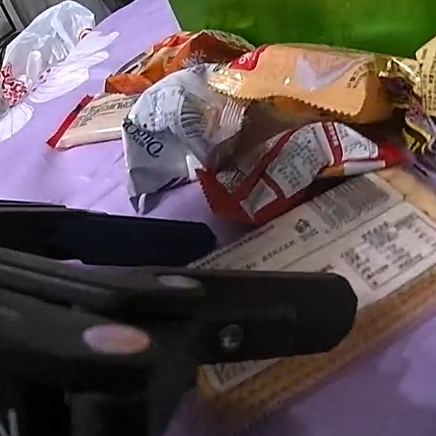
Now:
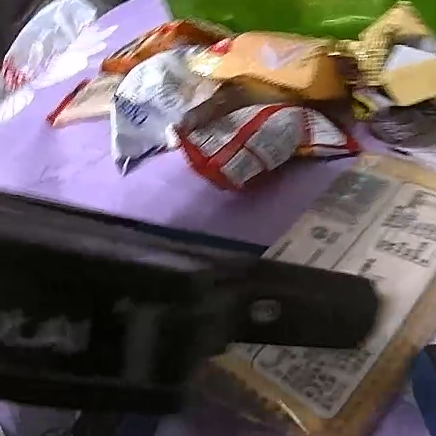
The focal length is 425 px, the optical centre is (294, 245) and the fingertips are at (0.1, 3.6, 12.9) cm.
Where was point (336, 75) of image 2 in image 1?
[385, 97]
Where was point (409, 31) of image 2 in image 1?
out of view
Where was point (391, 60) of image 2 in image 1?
out of view
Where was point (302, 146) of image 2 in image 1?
[329, 166]
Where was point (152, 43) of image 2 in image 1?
[162, 57]
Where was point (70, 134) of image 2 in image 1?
[75, 158]
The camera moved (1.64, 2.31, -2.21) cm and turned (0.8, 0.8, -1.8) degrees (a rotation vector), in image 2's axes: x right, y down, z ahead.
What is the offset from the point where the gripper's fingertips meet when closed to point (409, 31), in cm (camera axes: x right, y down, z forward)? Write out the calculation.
In image 1: out of view, so can't triangulate
Estimated depth ≈ 15.5 cm
Right of the camera ≈ 4.8 cm
Down from the camera ≈ -8.8 cm
From the fingertips = (right, down, depth) - fingertips = (4.8, -8.8, 15.5) - (0.1, 3.6, 12.9) = (4.7, -12.4, 2.6) cm
If I closed now, would that point be between the fingertips? no
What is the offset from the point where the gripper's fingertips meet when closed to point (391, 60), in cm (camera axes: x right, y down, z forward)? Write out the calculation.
In image 1: out of view, so can't triangulate
Estimated depth ≈ 15.6 cm
Right of the camera ≈ 3.9 cm
Down from the camera ≈ -7.4 cm
From the fingertips = (right, down, depth) - fingertips = (3.9, -7.4, 15.6) - (0.1, 3.6, 12.9) = (3.8, -11.0, 2.7) cm
If I closed now, would that point be between the fingertips? no
